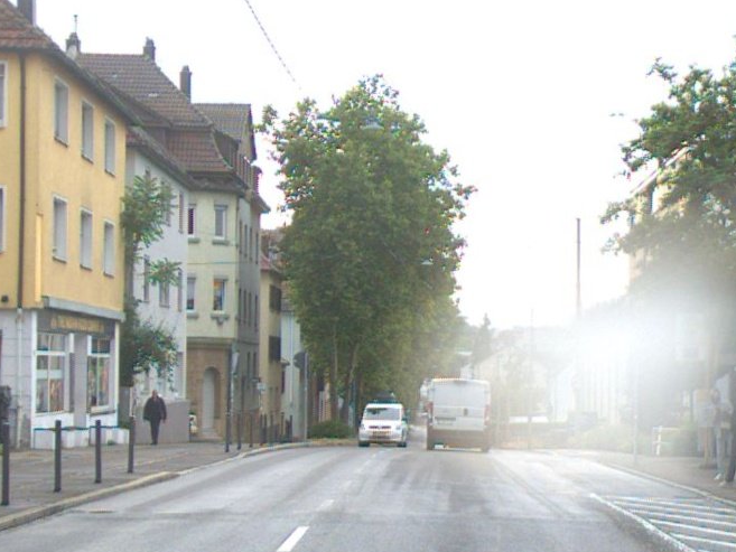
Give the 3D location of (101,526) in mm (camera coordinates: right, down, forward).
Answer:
(-2870, 2585, 19669)

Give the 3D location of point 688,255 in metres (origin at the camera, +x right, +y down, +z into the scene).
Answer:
(8.18, -0.51, 45.89)

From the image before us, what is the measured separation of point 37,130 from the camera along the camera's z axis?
4354 centimetres

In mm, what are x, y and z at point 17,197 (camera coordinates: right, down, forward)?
(-8231, -1735, 43503)

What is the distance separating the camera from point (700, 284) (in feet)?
144

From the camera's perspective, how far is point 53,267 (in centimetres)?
4485

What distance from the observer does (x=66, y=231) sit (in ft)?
154

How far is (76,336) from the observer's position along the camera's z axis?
1901 inches

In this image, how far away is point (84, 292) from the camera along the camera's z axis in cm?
4898

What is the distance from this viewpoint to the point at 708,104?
4394 centimetres

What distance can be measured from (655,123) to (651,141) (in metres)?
2.52

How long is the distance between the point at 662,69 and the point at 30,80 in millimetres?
15517

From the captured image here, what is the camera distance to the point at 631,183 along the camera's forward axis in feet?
151

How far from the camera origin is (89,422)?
5039 cm
